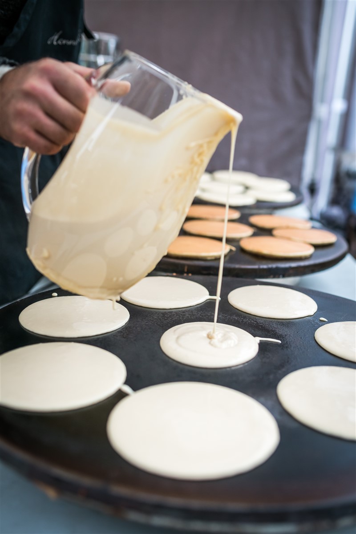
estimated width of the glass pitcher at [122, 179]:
6.4 in
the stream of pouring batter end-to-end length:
8.7 in
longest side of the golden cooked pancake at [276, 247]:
4.8 in
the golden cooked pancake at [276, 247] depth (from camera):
47.7 in
